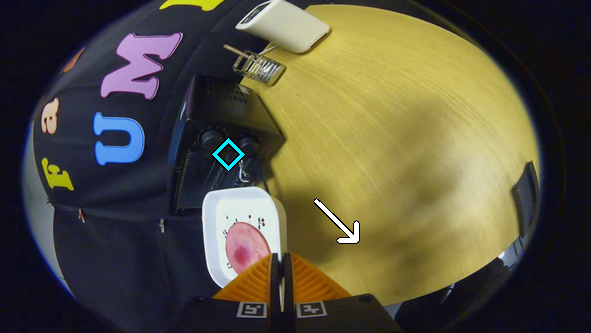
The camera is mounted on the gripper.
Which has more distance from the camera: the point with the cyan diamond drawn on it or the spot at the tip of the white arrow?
The point with the cyan diamond drawn on it.
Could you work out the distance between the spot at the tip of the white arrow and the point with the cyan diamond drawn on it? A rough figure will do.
~26 cm.
